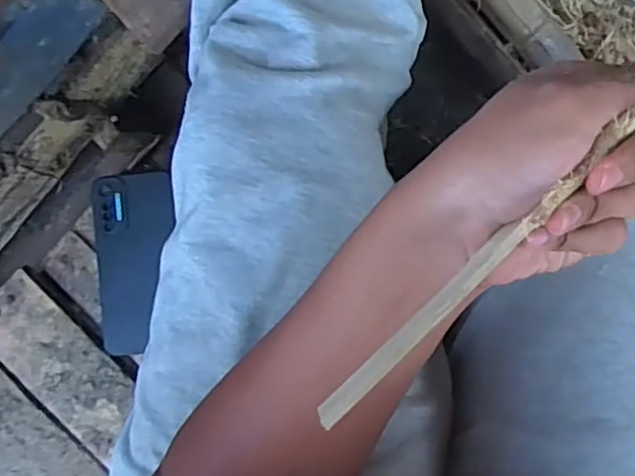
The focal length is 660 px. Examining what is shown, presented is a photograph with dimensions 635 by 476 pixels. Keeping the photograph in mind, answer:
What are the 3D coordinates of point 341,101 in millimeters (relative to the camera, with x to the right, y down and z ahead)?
(17, -94, 444)

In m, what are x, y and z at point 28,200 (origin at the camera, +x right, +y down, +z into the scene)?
(-0.318, -0.045, 0.757)

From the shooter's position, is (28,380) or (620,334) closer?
(620,334)

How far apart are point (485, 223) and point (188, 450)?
0.221 m

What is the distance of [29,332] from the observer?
25.12 inches

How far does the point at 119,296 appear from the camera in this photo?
2.057 ft

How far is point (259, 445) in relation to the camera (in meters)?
0.350

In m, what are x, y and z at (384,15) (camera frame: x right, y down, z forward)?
(0.052, -0.173, 0.492)

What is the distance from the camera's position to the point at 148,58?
0.712 m

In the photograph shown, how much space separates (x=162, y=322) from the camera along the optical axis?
1.572 ft

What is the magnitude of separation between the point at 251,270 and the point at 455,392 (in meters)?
0.191

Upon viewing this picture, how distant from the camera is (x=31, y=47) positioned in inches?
21.37

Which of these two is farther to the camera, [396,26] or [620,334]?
[396,26]

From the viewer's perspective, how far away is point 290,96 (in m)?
0.428

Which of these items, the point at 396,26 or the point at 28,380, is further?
the point at 28,380

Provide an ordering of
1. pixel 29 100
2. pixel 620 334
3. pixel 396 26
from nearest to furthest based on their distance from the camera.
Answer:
pixel 620 334 → pixel 396 26 → pixel 29 100

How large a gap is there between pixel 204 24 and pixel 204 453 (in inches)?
11.39

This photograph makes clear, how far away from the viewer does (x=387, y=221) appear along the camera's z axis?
0.941 ft

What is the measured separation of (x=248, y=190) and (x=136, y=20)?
16.2cm

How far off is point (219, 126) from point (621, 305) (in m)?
0.283

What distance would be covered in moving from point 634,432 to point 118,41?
0.548 meters

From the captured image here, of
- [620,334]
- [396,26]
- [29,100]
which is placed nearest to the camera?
[620,334]

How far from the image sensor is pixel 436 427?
1.506 ft
